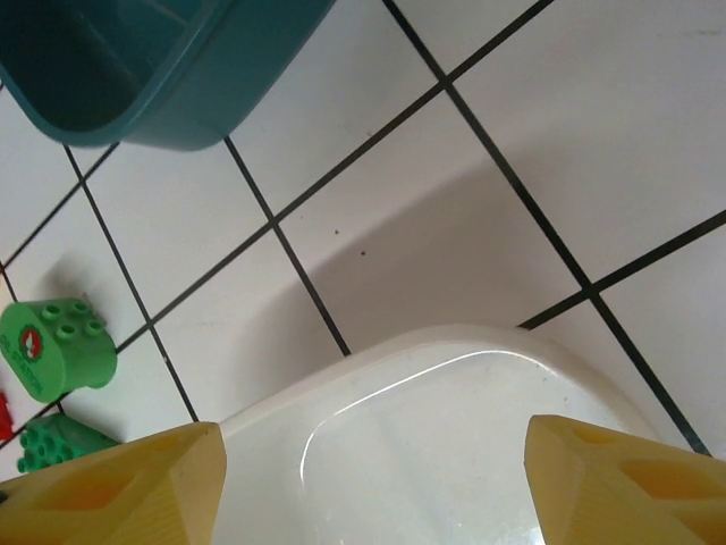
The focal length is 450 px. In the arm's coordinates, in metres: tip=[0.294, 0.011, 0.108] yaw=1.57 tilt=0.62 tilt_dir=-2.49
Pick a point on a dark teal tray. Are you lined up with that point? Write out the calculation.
Dark teal tray: at (200, 68)
Spot straight below the gripper: (466, 365)
Gap right in the picture: about -0.086 m
Gap up in the picture: about 0.116 m
Picture right, in the arm's axes = (cos(yaw), sin(yaw)) = (cos(1.57), sin(1.57)) = (0.001, 1.000)
Picture up, in the arm's axes = (-sin(yaw), cos(yaw)) = (-1.000, 0.001)
Move = gap right * picture right + gap up * picture up = -0.086 * (0.001, 1.000) + 0.116 * (-1.000, 0.001) = (-0.116, -0.086) m
Goal = tip + move = (0.294, 0.011) + (-0.116, -0.086) = (0.178, -0.075) m
Length of the move = sqrt((-0.116)^2 + (-0.086)^2) = 0.144 m
Lined up (within 0.02 m)? 0.144 >= 0.02, so no
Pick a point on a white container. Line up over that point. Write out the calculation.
White container: at (394, 445)
Spot straight below the gripper: (466, 365)
Gap right in the picture: about -0.033 m
Gap up in the picture: about -0.037 m
Picture right, in the arm's axes = (cos(yaw), sin(yaw)) = (cos(1.57), sin(1.57)) = (0.001, 1.000)
Picture up, in the arm's axes = (-sin(yaw), cos(yaw)) = (-1.000, 0.001)
Move = gap right * picture right + gap up * picture up = -0.033 * (0.001, 1.000) + (-0.037) * (-1.000, 0.001) = (0.037, -0.033) m
Goal = tip + move = (0.294, 0.011) + (0.037, -0.033) = (0.331, -0.022) m
Length of the move = sqrt(0.037^2 + (-0.033)^2) = 0.050 m
Lined up already (within 0.02 m)? 0.050 >= 0.02, so no
